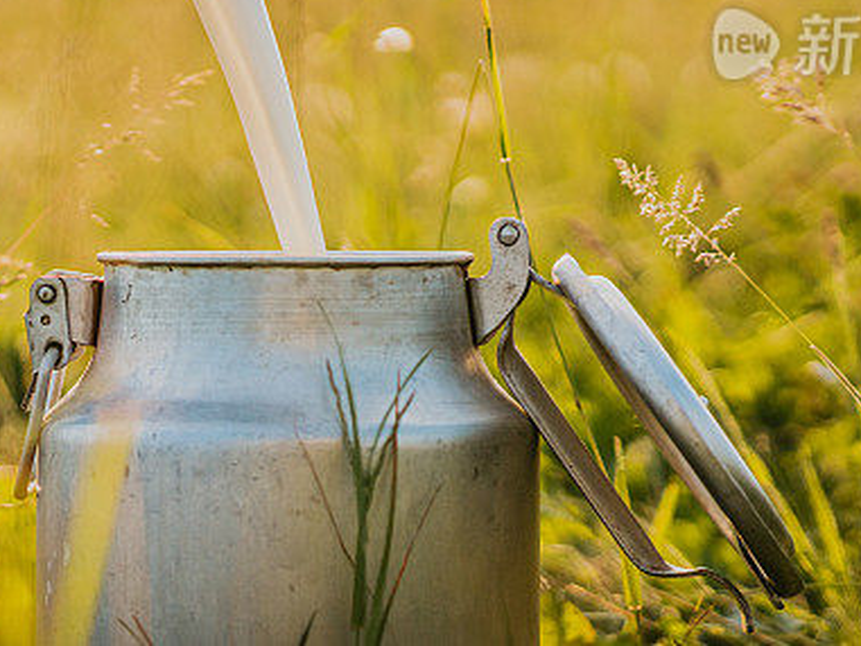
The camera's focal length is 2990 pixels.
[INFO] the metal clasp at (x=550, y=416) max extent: 26 cm.
